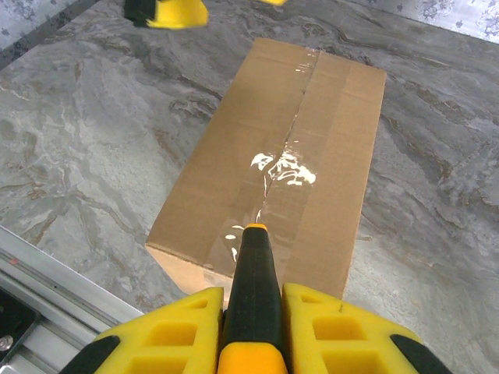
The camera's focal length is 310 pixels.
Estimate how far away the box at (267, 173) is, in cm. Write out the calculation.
Physical size ≈ 12.8 cm
Opposite edges: (190, 158), (363, 193)
Apparent size = sqrt((363 - 190)^2 + (193 - 158)^2) = 177 px
Depth = focal length * physical size / apparent size = 310 * 12.8 / 177 = 22.4 cm
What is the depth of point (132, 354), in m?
0.06
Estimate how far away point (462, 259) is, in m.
0.37
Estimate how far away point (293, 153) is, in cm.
23.3
